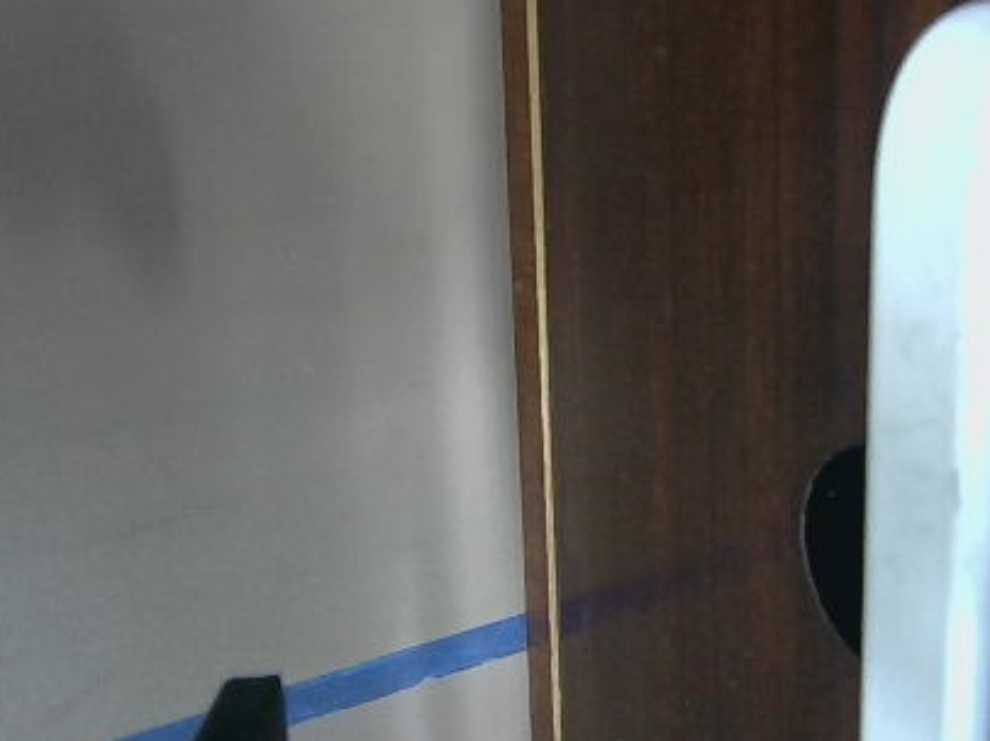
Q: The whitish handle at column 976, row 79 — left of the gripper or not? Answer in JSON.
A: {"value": false}
